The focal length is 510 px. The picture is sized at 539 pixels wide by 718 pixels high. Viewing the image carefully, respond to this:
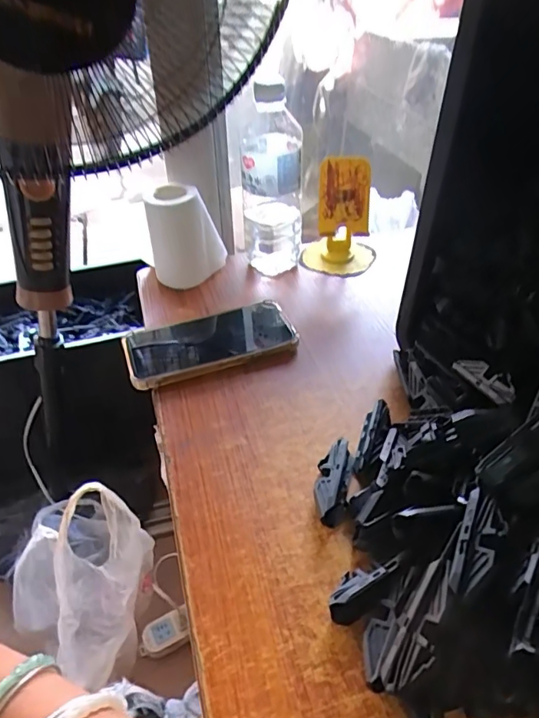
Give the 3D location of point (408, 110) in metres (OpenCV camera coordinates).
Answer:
(0.193, -0.344, 0.710)

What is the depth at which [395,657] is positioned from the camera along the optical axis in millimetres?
271

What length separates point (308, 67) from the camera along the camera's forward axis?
79.08 inches

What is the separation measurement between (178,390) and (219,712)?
0.268 meters

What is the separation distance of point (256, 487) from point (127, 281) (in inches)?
37.90

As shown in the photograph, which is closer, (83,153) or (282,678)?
(282,678)

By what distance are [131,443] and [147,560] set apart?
1.061 ft

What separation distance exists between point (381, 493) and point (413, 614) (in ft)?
0.290

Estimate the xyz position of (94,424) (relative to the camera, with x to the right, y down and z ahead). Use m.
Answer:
(-0.353, 0.133, 1.036)

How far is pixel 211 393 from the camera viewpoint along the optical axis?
0.482 meters

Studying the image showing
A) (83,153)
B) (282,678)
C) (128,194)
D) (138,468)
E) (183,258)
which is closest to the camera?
(282,678)

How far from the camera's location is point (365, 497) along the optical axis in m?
0.364

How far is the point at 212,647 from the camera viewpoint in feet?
1.015

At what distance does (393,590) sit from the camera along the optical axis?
0.316 m

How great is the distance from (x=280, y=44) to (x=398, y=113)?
4.002 feet

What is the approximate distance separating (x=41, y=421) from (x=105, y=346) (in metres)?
0.231

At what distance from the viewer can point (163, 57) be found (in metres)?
0.475

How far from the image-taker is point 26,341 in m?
1.122

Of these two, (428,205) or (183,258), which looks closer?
(428,205)

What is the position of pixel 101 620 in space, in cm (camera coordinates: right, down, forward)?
(-22.2, 34.7, 67.9)

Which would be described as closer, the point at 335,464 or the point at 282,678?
the point at 282,678

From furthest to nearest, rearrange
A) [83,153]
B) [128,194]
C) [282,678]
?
[128,194] → [83,153] → [282,678]

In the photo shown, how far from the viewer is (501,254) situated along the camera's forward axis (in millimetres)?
425
